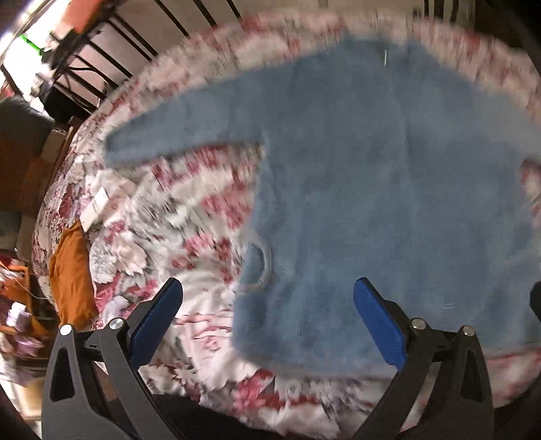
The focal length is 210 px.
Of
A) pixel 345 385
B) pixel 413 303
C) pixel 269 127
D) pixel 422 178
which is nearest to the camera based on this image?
pixel 345 385

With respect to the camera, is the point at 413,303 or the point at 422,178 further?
the point at 422,178

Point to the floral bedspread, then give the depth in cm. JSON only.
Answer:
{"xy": [189, 210], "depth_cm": 25.0}

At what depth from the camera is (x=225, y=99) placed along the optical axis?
0.263 m

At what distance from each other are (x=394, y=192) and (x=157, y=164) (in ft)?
1.060

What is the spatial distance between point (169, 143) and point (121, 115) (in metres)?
0.193

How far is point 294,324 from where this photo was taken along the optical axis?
13.6 centimetres

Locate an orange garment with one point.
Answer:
[71,271]

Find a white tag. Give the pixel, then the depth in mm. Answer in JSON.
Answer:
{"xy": [96, 206], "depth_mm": 293}

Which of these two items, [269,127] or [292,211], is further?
[269,127]

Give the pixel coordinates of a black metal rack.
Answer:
(112, 58)

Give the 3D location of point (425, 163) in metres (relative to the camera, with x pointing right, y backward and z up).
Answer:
(0.176, -0.175, 0.066)

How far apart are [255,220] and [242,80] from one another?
0.222m

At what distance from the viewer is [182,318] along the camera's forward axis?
7.51 inches

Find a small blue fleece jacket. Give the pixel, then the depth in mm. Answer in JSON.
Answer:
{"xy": [372, 190], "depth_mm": 187}

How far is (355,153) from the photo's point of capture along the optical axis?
0.667 ft

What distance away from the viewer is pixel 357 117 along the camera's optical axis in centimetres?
20.8

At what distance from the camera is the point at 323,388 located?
0.382 ft

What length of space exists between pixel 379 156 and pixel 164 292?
22.7 centimetres

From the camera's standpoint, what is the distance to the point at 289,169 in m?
0.218

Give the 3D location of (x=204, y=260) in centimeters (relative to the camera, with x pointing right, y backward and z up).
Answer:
(-7.0, -22.5, -4.1)

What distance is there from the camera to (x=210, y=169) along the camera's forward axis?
10.38 inches
